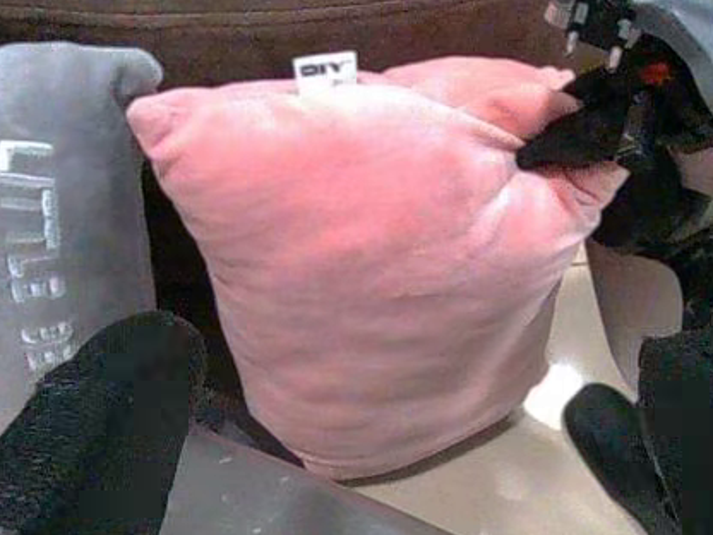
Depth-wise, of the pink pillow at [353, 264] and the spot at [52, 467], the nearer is the spot at [52, 467].
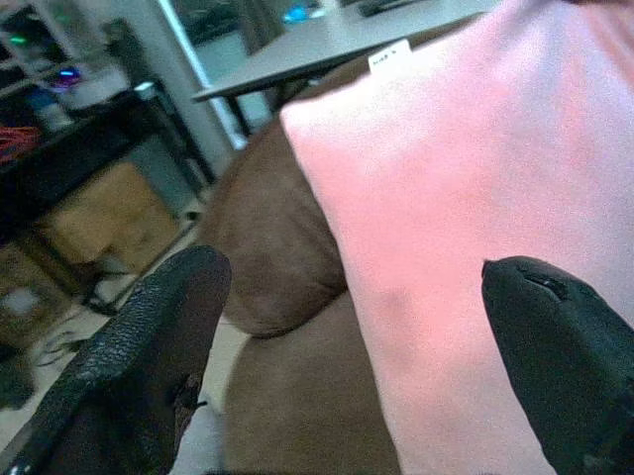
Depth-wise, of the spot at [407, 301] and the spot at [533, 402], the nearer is the spot at [533, 402].
